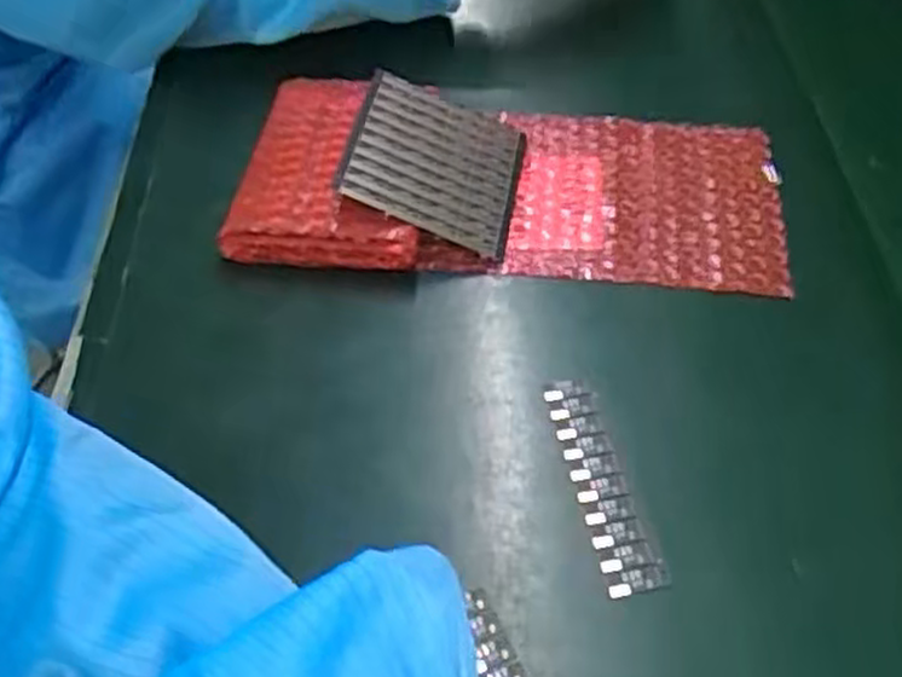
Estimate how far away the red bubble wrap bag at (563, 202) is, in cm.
46.9
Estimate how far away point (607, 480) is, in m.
0.361
